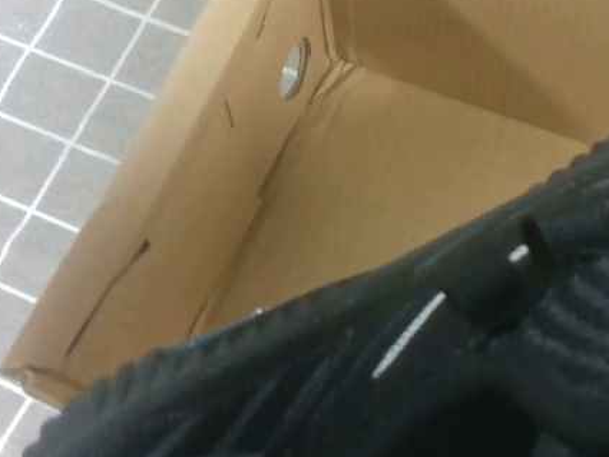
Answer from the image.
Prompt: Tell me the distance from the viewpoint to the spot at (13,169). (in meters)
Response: Its depth is about 0.442 m.

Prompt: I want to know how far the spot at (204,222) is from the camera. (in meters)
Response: Roughly 0.353 m.

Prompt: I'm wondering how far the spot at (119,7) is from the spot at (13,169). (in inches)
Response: Somewhere around 4.1 in.

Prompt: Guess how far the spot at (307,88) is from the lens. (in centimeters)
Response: Close to 42.0 cm.

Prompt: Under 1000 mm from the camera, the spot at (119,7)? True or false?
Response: true

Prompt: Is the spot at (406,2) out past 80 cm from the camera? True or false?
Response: false

